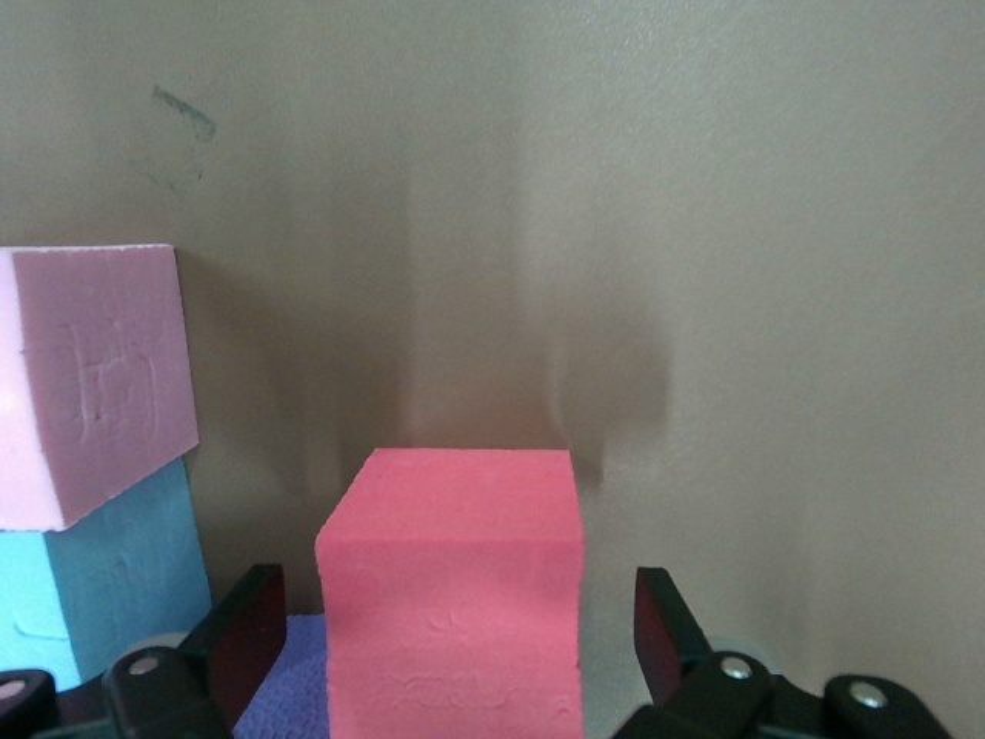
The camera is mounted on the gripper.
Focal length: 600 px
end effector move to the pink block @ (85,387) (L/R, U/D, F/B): 8.9 cm to the left, 6.1 cm up and 1.7 cm back
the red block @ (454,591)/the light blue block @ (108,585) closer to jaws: The red block
